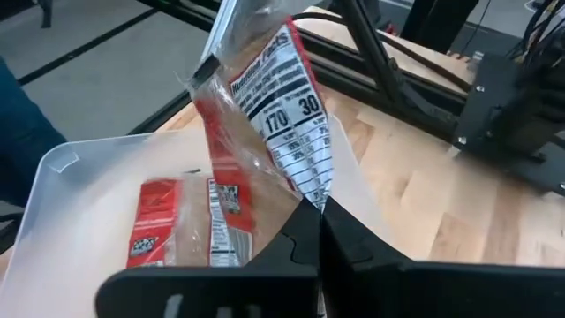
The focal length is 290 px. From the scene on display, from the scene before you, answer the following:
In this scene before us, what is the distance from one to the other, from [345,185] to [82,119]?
1.526 m

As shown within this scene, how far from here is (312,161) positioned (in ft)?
0.331

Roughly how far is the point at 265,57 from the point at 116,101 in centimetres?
164.6

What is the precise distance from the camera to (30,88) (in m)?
1.492

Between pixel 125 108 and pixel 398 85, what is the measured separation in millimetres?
1465

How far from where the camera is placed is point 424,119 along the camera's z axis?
35.1 cm

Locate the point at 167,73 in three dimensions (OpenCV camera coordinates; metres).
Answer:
(-0.674, -0.502, 1.652)

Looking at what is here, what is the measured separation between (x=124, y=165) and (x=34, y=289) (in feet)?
0.410

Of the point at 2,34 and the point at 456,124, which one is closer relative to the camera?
the point at 456,124

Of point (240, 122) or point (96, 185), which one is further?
point (96, 185)

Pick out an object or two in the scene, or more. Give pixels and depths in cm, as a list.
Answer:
- popcorn bag (265, 124): 10.7 cm

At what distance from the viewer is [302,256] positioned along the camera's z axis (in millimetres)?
62

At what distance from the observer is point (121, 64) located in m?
1.674

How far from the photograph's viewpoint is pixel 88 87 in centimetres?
152.9

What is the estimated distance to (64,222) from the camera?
0.265 meters

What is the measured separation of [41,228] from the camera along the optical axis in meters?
0.260

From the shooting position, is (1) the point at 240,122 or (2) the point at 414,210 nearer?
(1) the point at 240,122

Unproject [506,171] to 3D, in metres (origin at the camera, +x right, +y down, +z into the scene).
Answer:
(0.246, 0.013, 0.311)
